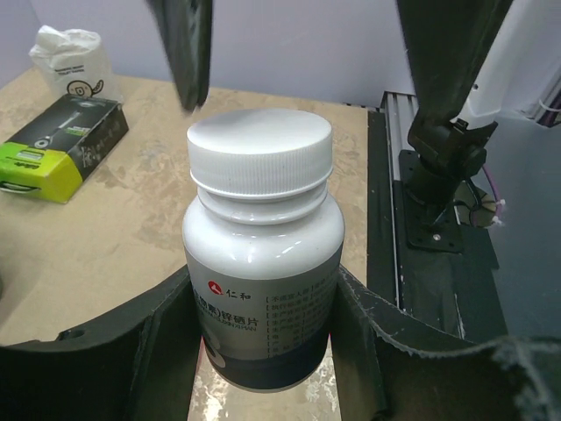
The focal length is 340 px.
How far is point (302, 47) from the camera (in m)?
0.656
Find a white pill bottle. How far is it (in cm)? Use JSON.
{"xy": [264, 225], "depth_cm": 8.8}
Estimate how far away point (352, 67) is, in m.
0.671
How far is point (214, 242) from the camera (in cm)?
9.0
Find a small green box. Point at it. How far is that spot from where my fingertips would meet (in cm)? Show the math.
Where the fingertips would meet: pixel (267, 269), depth ≈ 14.8 cm
Small green box: pixel (55, 153), depth ≈ 45.4 cm
Forward = object depth − fingertip depth = 45.4 − 14.8 = 30.6 cm
Right of the fingertips ≈ -30.1 cm
Down from the fingertips ≈ -10.5 cm
Straight-line distance = √(forward² + right² + down²) = √(30.6² + (-30.1)² + (-10.5)²) = 44.2 cm
